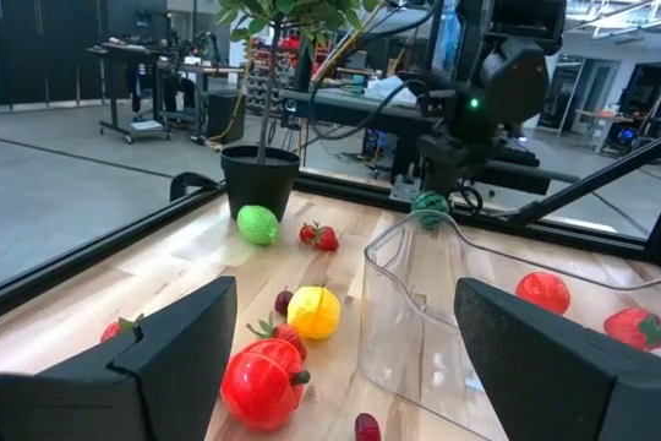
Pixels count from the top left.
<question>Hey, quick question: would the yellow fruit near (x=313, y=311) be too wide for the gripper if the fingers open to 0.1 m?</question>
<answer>Nope</answer>
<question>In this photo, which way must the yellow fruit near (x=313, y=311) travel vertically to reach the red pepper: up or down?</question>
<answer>Down</answer>
